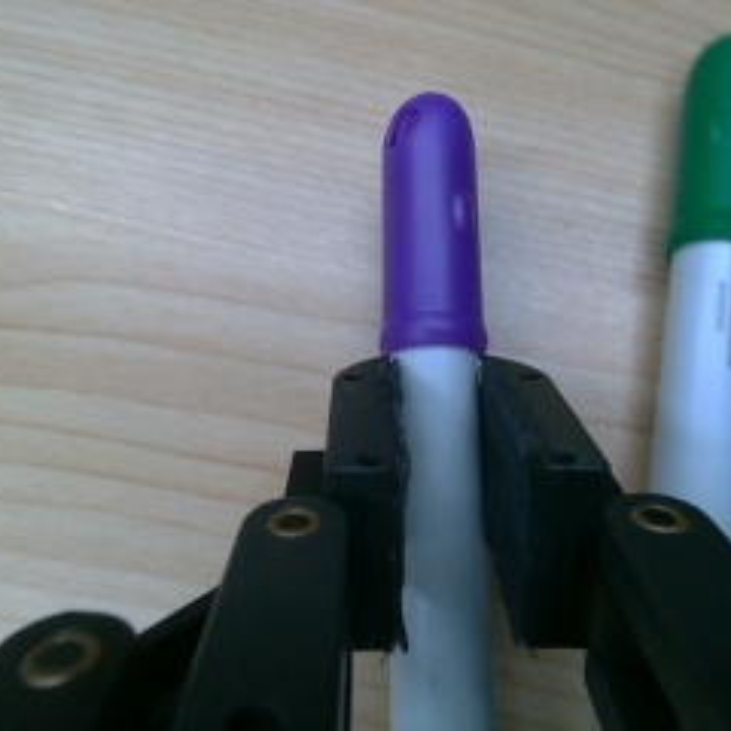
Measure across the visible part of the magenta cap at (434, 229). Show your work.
Physical size ≈ 3.8 cm
Edge pixels: (434, 92), (434, 342)
Size in pixels = 342 - 92 = 250 px
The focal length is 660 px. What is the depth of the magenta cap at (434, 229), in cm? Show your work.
Distance = focal length * physical size / size in pixels = 660 * 3.8 / 250 = 10.0 cm
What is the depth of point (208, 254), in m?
0.132
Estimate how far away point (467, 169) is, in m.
0.097
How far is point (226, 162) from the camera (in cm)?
13.8
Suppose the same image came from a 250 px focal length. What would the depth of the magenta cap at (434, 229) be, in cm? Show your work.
Distance = focal length * physical size / size in pixels = 250 * 3.8 / 250 = 3.8 cm
